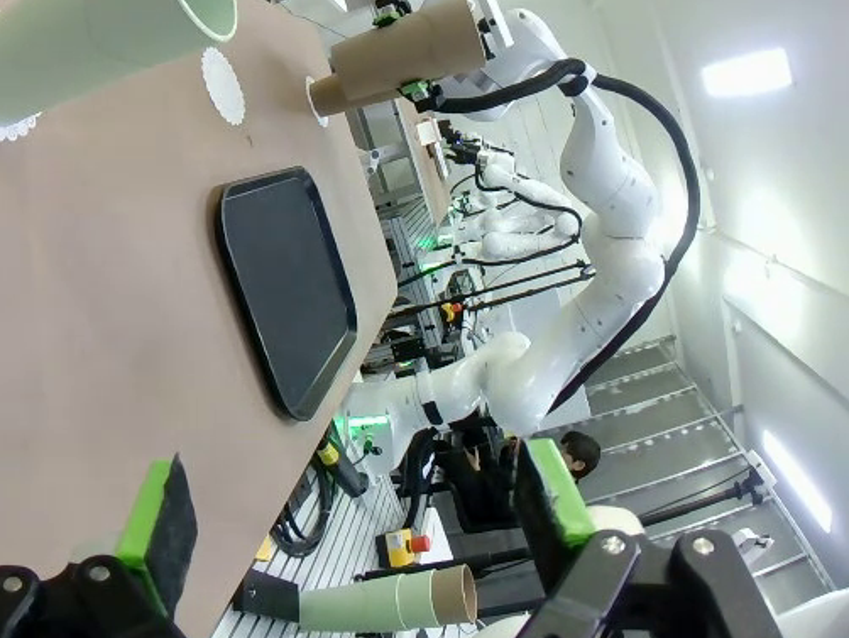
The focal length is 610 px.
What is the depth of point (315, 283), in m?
0.866
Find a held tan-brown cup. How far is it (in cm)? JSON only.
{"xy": [398, 60], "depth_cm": 66.2}
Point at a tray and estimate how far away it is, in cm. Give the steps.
Position in the image: (284, 288)
Endpoints: (254, 179), (326, 394)
Size in pixels = √((326 - 254)² + (394 - 179)²) = 227 px
Real size ≈ 28.2 cm
Distance = focal length × real size / size in pixels = 610 × 28.2 / 227 = 75.8 cm
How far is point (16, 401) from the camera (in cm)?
28.9
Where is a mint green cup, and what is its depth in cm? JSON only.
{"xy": [104, 12], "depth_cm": 26.5}
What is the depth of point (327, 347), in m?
0.841
